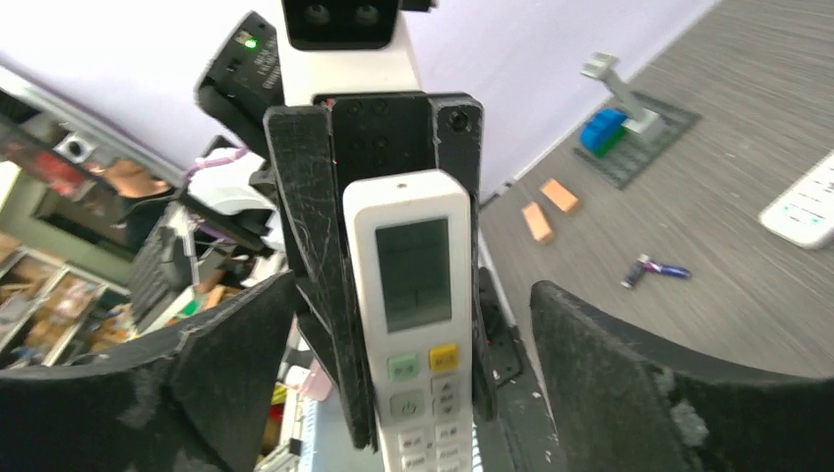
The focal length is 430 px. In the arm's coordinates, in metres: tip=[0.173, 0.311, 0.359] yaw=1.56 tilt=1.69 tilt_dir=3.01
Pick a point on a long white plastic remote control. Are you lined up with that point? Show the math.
Long white plastic remote control: pixel (406, 208)
Spot straight below the gripper: below the image
Gap right in the image ≈ 0.027 m
Gap up in the image ≈ -0.008 m, ignoring height (the point only appears above the landing spot because of the viewpoint)
Image right, in the arm's axes = (cos(yaw), sin(yaw)) = (cos(1.56), sin(1.56)) = (0.011, 1.000)
Image up, in the arm's axes = (-sin(yaw), cos(yaw)) = (-1.000, 0.011)
Move = gap right × image right + gap up × image up = 0.027 × (0.011, 1.000) + (-0.008) × (-1.000, 0.011) = (0.008, 0.027) m
Target = tip + move = (0.173, 0.311) + (0.008, 0.027) = (0.181, 0.338) m
Distance to move = √(0.008² + 0.027²) = 0.028 m
Lined up (within 0.02 m)? 0.028 ≥ 0.02, so no
